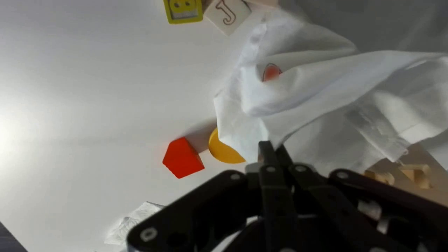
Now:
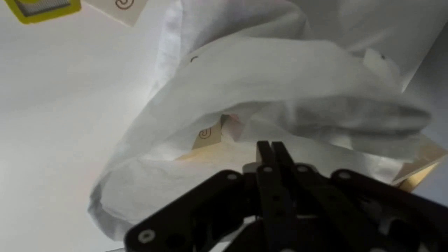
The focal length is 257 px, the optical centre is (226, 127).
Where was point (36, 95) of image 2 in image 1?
[155, 68]
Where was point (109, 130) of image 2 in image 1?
[190, 105]
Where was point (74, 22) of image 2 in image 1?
[193, 27]
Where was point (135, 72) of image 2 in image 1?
[220, 68]
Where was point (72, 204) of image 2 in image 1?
[149, 154]
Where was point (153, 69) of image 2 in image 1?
[233, 68]
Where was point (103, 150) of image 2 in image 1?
[181, 119]
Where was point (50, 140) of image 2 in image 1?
[152, 101]
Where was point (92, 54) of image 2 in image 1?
[197, 49]
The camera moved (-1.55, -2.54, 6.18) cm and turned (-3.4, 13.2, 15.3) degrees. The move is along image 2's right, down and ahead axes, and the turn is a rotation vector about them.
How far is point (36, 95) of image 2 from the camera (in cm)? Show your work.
Match in image 1: (155, 68)
Lens distortion: small
Corrected for the turn = (155, 68) rotated by (3.4, -13.2, -15.3) degrees = (67, 77)
Parallax in x = 67 - 36 = 31 px
Pixels from centre = 67 - 226 = -159 px
Depth = (focal length * move right - pixels from centre * move ahead) / parallax = (257 * (-1.55) - (-159) * 6.18) / 31 = (-398.35 - (-982.62)) / 31 = 584.27 / 31 = 18.8 cm
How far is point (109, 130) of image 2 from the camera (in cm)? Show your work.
Match in image 1: (190, 105)
Lens distortion: small
Corrected for the turn = (190, 105) rotated by (3.4, -13.2, -15.3) degrees = (120, 107)
Parallax in y = 107 - 130 = -23 px
Pixels from centre = 107 - 127 = -20 px
Depth = (focal length * move down - pixels from centre * move ahead) / parallax = (257 * (-2.54) - (-20) * 6.18) / (-23) = (-652.78 - (-123.6)) / (-23) = -529.18 / (-23) = 23.0 cm
